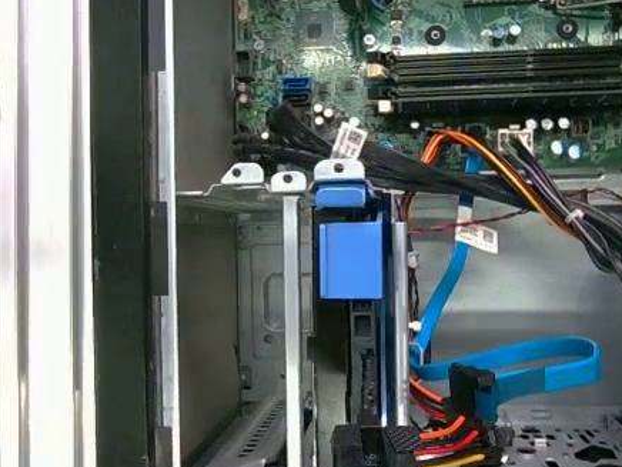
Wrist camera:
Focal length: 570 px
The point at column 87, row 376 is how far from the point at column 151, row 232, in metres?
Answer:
0.233
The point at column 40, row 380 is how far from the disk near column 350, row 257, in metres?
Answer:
0.290
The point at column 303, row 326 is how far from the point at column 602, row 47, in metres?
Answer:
0.241
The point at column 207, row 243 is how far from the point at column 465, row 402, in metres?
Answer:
0.177
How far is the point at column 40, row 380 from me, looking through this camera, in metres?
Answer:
0.389
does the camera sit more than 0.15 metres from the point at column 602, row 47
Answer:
Yep.
